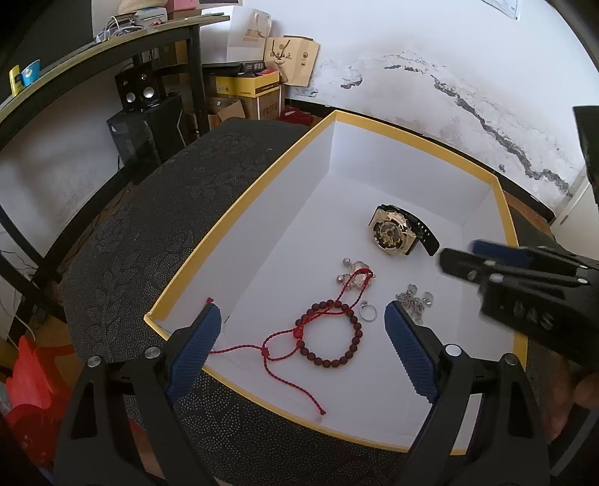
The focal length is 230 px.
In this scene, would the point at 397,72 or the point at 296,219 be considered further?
the point at 397,72

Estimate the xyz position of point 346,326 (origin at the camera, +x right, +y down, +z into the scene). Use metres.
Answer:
(0.044, 0.081, 0.208)

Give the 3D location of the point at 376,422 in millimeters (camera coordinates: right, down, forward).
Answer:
(68, 162, 151)

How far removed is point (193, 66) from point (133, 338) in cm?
85.7

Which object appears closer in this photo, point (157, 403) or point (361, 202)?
point (157, 403)

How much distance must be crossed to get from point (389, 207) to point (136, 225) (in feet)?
1.14

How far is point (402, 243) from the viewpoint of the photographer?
23.7 centimetres

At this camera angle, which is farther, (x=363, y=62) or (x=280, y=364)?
(x=363, y=62)

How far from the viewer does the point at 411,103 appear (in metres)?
1.16

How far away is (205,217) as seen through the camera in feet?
0.93

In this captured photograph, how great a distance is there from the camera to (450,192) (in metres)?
0.27

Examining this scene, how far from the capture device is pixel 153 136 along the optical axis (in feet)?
2.31

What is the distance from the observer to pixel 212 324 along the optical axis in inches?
3.88

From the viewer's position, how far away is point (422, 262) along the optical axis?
0.26m

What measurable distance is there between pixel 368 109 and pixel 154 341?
162.9 centimetres

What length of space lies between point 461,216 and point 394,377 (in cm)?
24.8

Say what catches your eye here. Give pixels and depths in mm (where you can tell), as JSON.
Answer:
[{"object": "small silver ring", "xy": [369, 312]}, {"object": "yellow-rimmed box", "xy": [239, 202], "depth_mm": 154}, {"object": "gold-faced watch", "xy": [393, 233], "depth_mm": 241}, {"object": "red bead bracelet", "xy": [331, 332]}]

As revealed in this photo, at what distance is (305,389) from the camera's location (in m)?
0.17
